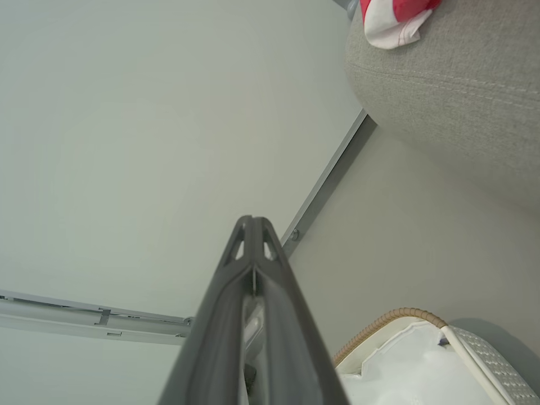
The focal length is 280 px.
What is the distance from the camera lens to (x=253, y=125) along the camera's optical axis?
2.069 feet

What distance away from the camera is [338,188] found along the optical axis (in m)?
0.80

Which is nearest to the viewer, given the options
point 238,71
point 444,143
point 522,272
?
point 444,143

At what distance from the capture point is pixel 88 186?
0.59 meters

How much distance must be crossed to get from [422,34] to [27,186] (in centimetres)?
74.1

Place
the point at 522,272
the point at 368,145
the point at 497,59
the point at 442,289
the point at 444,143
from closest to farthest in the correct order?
1. the point at 497,59
2. the point at 444,143
3. the point at 522,272
4. the point at 442,289
5. the point at 368,145

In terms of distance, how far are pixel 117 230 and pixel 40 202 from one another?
0.591ft

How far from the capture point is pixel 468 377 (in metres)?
0.37

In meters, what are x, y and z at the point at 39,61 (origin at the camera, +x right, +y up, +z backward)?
(-0.423, 0.260, -0.455)

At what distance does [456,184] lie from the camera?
520 millimetres

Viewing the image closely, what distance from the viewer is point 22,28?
425 millimetres

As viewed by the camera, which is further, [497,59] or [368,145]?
[368,145]

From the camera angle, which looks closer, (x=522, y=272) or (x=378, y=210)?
(x=522, y=272)

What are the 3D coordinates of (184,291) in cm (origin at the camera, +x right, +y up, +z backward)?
(-26.5, -27.6, -83.4)

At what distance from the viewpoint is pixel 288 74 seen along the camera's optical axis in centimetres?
59.5

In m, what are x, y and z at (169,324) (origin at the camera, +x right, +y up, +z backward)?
(-0.323, -0.394, -0.862)

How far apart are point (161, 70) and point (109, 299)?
0.66 metres

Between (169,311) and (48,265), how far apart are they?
0.38 m

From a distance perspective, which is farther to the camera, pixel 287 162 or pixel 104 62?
pixel 287 162

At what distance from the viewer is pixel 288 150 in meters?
0.69

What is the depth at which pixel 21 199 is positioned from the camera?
56.1cm

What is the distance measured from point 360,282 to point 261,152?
0.38m
